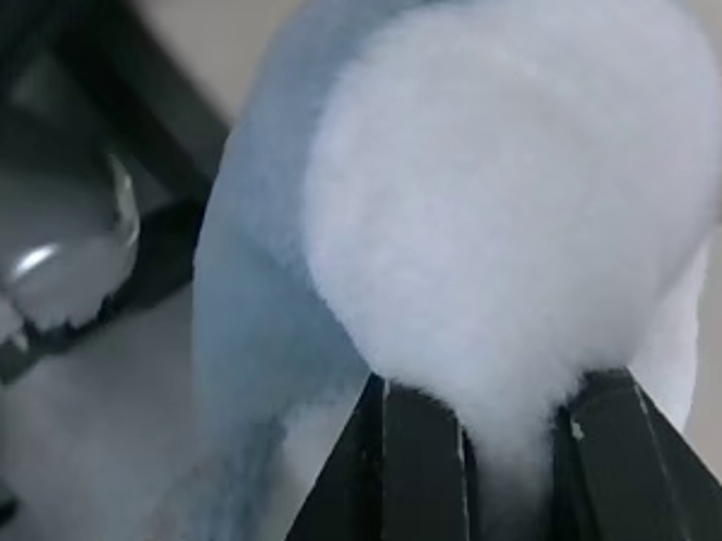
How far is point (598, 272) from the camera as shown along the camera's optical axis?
0.081m

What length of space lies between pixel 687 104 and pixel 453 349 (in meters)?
0.035

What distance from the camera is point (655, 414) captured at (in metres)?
0.076

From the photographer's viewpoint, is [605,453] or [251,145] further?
[251,145]

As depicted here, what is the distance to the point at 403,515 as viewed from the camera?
0.068 metres

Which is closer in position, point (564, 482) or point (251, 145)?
point (564, 482)

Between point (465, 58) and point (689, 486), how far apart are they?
0.132 ft

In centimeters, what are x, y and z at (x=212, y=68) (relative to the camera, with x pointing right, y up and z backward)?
(-2.5, 3.4, -16.0)

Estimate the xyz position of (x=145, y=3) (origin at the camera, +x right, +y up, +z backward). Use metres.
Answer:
(-0.036, 0.045, -0.160)

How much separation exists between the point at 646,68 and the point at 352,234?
1.24 inches

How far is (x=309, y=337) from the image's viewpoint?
9.3cm

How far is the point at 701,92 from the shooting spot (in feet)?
0.301

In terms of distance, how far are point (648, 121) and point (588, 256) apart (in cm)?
1.5

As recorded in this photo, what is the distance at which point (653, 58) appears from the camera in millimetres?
88

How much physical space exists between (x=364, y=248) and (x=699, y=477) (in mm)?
32

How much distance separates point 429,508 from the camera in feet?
0.223

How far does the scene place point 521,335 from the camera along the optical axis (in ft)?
0.255

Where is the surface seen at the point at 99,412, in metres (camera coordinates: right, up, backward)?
(-0.247, -0.135, -0.902)

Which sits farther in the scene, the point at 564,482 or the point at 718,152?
the point at 718,152

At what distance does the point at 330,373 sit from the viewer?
0.303 feet
